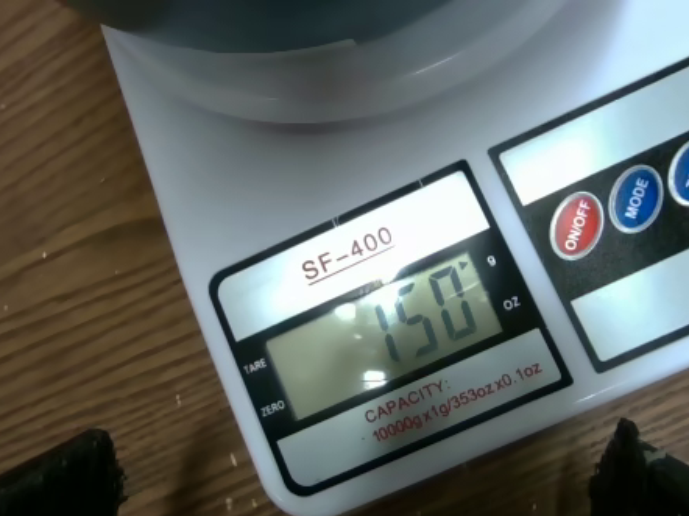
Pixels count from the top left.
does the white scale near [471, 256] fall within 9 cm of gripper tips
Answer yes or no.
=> Yes
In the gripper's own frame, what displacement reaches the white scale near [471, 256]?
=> Right 2.4 cm / up 2.7 cm / forward 3.5 cm
